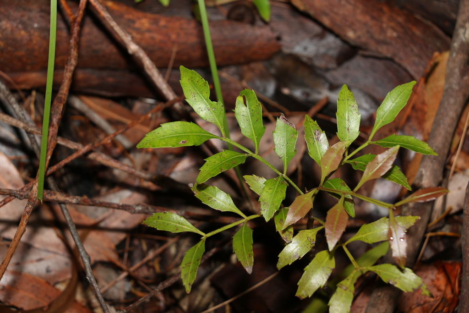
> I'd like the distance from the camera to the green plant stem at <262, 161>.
185 millimeters
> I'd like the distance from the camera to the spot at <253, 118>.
188 millimeters
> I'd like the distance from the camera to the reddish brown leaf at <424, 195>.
164 millimeters
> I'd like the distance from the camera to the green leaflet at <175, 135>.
180 millimeters
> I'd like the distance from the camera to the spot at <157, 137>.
177 millimeters
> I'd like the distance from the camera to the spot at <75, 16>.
263 millimeters
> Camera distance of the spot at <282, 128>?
188 millimeters
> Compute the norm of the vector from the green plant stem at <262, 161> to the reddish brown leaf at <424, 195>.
69 millimeters
